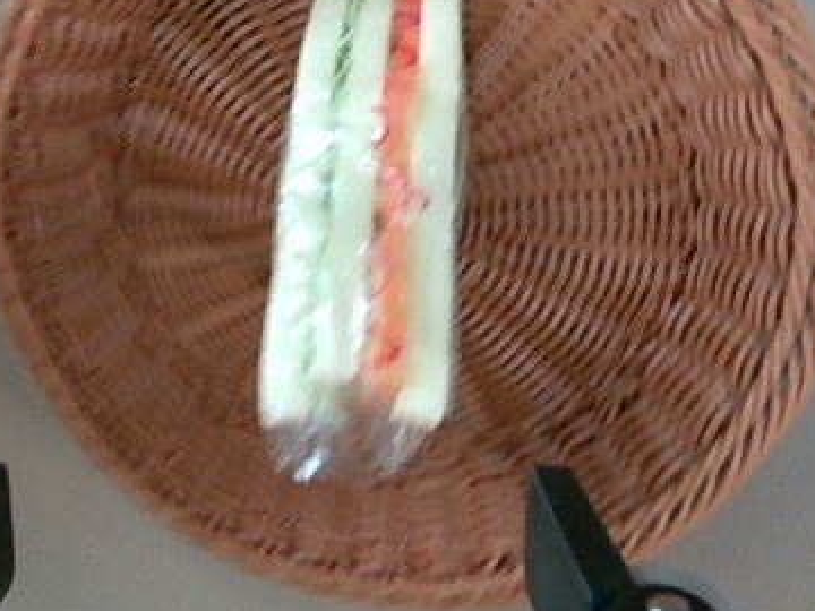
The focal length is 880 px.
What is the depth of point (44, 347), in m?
0.335
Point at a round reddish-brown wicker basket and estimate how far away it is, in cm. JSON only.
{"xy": [675, 322], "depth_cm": 31.9}
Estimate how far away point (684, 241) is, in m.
0.314
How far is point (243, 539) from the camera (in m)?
0.345
